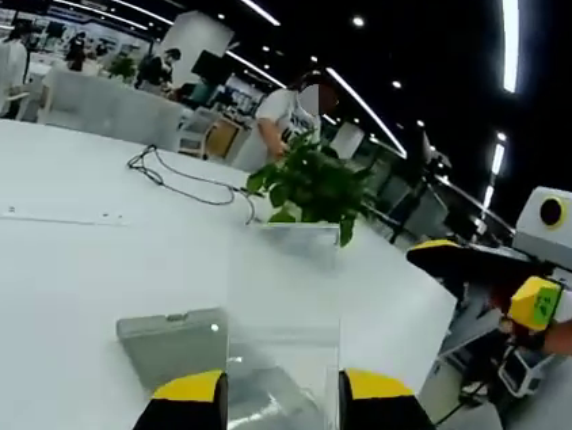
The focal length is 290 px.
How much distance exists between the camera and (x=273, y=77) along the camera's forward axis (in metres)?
5.497

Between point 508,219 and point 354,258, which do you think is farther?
point 508,219

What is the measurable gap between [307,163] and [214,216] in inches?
11.06

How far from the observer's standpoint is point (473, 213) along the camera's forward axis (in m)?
4.742

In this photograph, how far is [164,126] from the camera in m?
1.136

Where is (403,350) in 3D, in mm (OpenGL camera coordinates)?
(289, -322, -597)

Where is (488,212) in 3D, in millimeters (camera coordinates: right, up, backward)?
(4016, 172, -4651)

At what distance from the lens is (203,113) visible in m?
2.736

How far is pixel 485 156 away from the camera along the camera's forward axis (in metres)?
4.244

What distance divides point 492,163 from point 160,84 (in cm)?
548.1

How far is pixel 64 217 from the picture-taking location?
1.298 ft

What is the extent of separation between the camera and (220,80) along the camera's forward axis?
141.49 inches

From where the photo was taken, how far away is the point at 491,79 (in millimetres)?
2515

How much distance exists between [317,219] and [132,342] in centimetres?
56.0

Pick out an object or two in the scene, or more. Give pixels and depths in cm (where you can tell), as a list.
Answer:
- divider (281, 331)
- box (172, 334): 30.0 cm

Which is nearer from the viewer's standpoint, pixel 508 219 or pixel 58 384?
pixel 58 384

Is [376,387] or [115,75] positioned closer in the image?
[376,387]

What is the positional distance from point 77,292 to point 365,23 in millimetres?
4156
